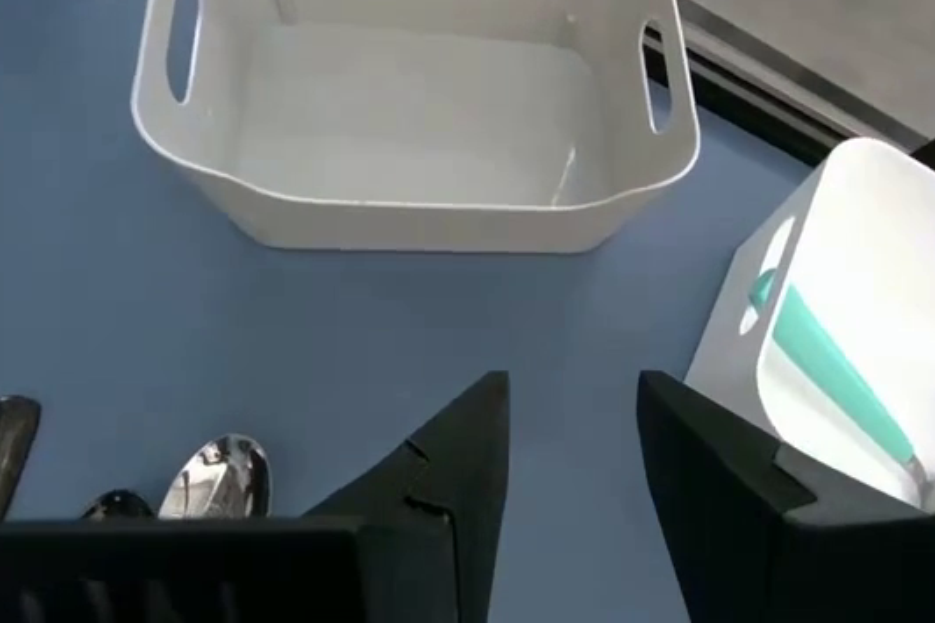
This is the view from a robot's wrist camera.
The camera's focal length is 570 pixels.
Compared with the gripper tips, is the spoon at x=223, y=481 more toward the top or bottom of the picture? bottom
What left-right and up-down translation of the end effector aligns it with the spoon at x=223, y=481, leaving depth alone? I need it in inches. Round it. left by 5 in, down by 3 in
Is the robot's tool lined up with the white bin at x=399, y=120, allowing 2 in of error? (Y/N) N
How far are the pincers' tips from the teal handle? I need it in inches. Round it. around 7 in
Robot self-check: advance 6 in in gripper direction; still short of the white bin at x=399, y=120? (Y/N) Y
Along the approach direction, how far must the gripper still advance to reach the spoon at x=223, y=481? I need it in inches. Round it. around 3 in
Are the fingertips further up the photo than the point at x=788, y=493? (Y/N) Y
